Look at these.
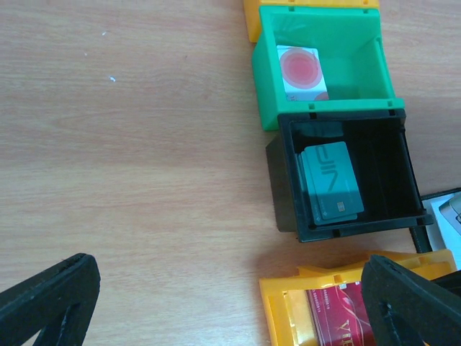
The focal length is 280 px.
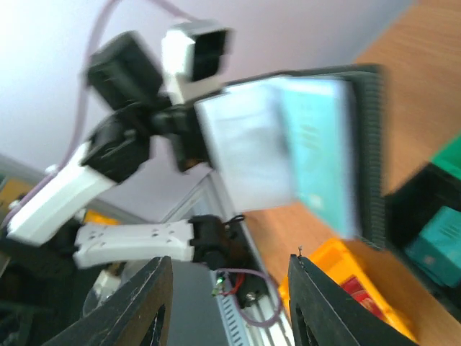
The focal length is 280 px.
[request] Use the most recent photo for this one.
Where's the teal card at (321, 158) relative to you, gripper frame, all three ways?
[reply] Go 0.055 m to the right, 0.003 m up and 0.088 m forward.
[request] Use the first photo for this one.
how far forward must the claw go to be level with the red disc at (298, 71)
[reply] About 0.277 m.
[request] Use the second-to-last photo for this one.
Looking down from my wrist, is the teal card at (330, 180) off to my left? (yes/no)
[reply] no
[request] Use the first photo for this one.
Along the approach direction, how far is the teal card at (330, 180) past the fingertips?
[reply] Approx. 0.219 m.
